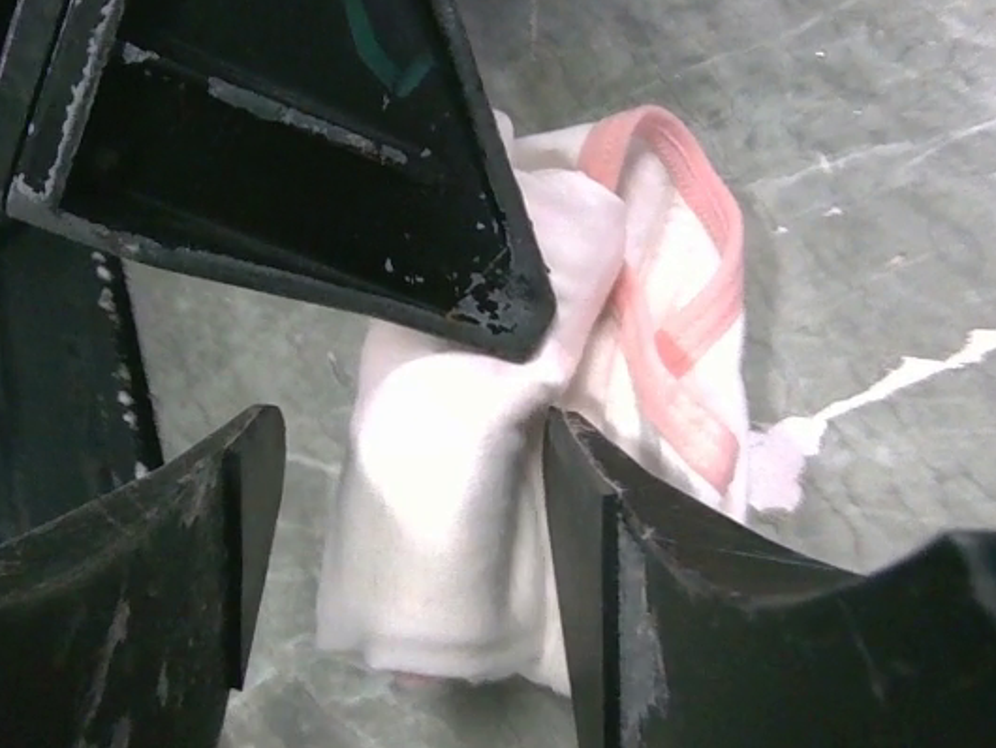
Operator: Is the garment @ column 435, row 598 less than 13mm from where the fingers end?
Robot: No.
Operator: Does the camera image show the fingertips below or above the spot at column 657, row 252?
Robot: Below.
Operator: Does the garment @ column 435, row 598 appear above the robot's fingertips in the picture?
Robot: No.
